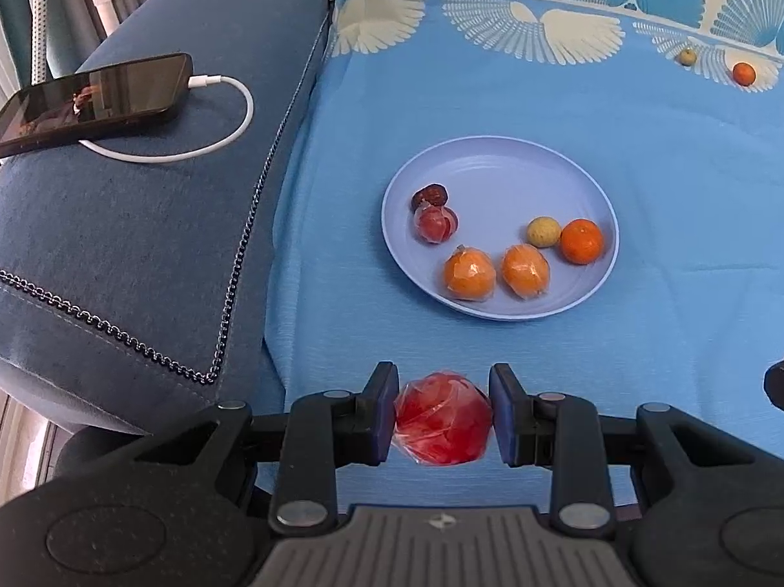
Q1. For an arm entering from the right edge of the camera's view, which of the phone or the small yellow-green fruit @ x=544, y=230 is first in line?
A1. the small yellow-green fruit

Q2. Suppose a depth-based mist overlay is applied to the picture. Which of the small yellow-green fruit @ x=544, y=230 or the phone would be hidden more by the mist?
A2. the small yellow-green fruit

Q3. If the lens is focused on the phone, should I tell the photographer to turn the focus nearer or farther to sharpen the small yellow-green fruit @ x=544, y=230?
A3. farther

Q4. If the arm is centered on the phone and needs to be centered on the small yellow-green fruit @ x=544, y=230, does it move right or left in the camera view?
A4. right

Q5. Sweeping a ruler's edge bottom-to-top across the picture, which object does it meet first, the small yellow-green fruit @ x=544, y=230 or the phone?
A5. the small yellow-green fruit

